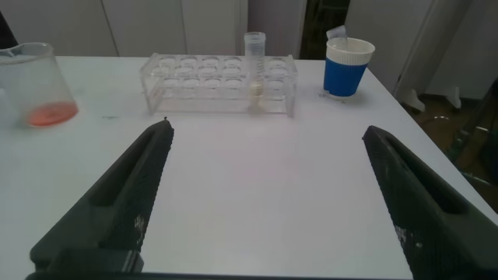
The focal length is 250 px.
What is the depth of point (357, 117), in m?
0.417
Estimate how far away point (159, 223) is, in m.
0.262
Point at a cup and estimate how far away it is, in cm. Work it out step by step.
Pixel: (350, 50)
Endpoints: (346, 97), (351, 38)
Size in the image = sqrt((351 - 346)**2 + (97 - 38)**2) = 59 px
True size ~ 10.1 cm
Depth = focal length * true size / size in the image = 250 * 10.1 / 59 = 42.8 cm
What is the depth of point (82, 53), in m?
1.309
